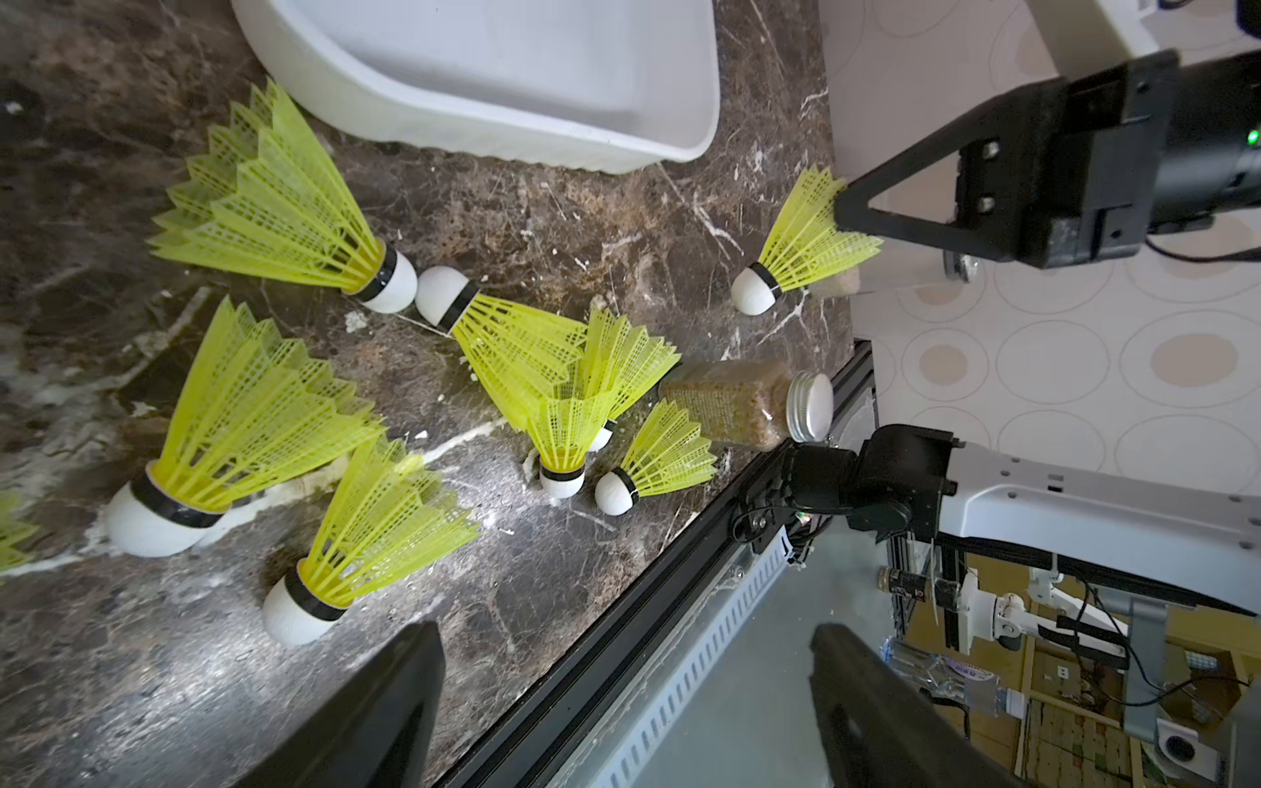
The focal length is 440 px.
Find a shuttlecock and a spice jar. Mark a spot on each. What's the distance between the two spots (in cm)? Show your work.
Shuttlecock: at (265, 217), depth ≈ 13.7 cm
Spice jar: at (755, 406), depth ≈ 28.7 cm
Difference in the image plane ≈ 20.6 cm
Depth difference = 28.7 - 13.7 = 15.0 cm
Straight-line distance = √(difference in the image plane² + depth difference²) = √(20.6² + 15.0²) = 25.5 cm
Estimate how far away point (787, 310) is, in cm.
49.6
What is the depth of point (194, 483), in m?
0.14
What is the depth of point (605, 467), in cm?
30.7
